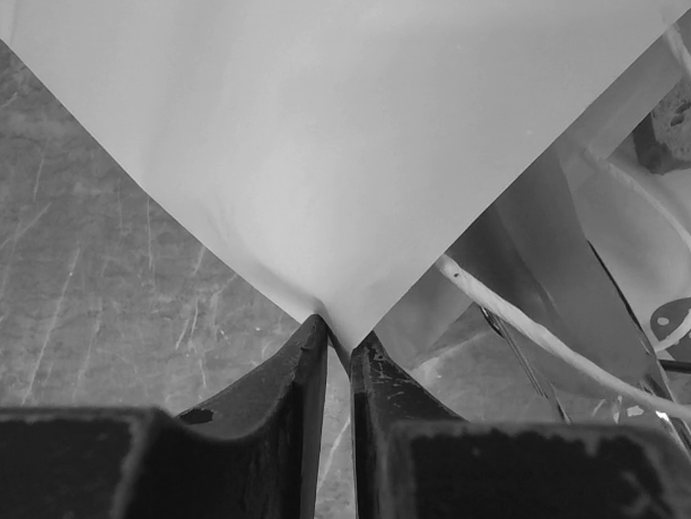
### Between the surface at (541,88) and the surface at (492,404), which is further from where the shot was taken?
surface at (492,404)

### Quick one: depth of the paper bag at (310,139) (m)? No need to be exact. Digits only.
0.14

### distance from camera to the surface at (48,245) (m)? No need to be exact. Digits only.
0.37

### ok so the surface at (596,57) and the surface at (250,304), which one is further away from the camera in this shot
surface at (250,304)

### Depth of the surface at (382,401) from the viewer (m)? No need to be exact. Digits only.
0.08

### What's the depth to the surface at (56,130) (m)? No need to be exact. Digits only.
0.35

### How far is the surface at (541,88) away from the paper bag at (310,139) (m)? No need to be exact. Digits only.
0.06

